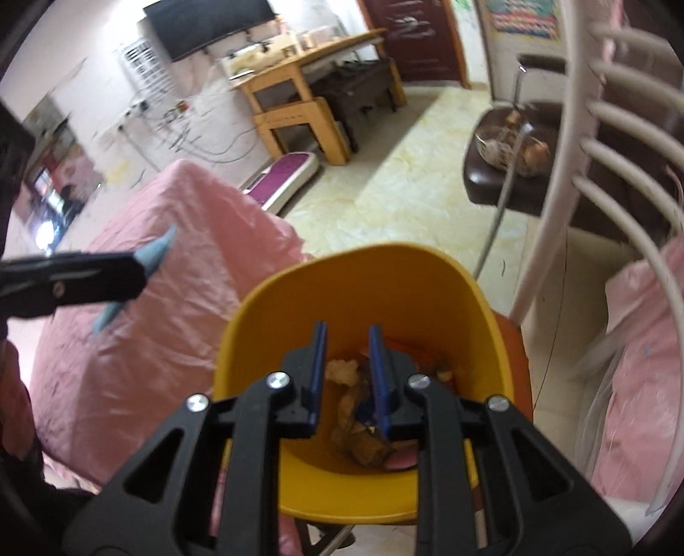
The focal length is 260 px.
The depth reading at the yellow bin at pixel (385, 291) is 24 centimetres.
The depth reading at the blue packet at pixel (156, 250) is 9 centimetres.
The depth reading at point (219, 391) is 19 centimetres.
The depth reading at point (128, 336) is 13 centimetres.
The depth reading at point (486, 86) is 173 centimetres.
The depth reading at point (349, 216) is 126 centimetres.
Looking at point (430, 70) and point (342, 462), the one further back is point (430, 70).
